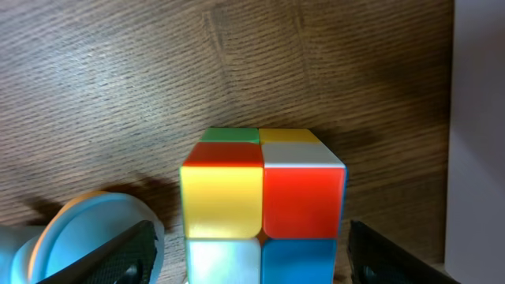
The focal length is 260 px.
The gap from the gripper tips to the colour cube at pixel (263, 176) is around 3.0 cm.
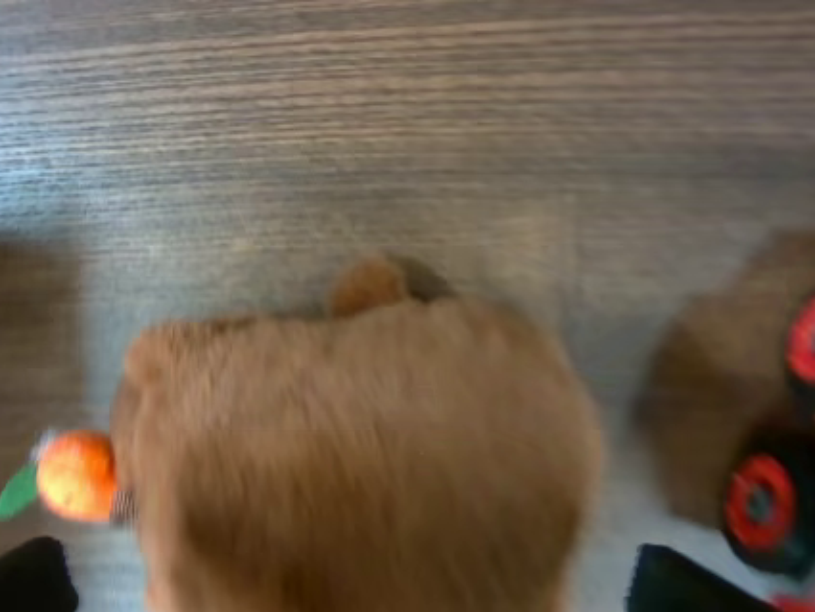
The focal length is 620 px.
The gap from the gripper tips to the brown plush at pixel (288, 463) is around 2.8 cm.
